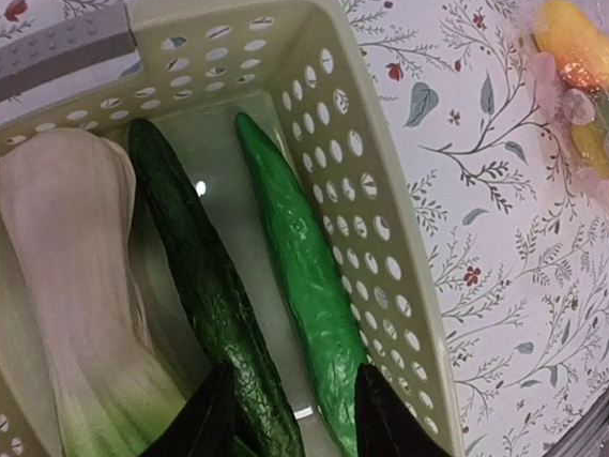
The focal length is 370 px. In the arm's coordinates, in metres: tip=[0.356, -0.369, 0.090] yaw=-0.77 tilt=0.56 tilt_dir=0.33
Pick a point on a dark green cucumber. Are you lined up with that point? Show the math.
Dark green cucumber: at (215, 301)
Spot straight below the gripper: (258, 321)
Offset right in the picture ≈ -0.018 m
Offset up in the picture ≈ 0.012 m
Picture right, in the arm's axes = (cos(yaw), sin(yaw)) = (cos(-0.77), sin(-0.77)) = (0.718, -0.696)
Picture up, in the arm's axes = (-sin(yaw), cos(yaw)) = (0.696, 0.718)
Move = offset right × picture right + offset up × picture up = -0.018 × (0.718, -0.696) + 0.012 × (0.696, 0.718) = (-0.005, 0.021) m
Target = tip + move = (0.356, -0.369) + (-0.005, 0.021) = (0.351, -0.348) m
Distance to move = √((-0.005)² + 0.021²) = 0.022 m
Lined up (within 0.02 m)? 0.022 ≥ 0.02, so no
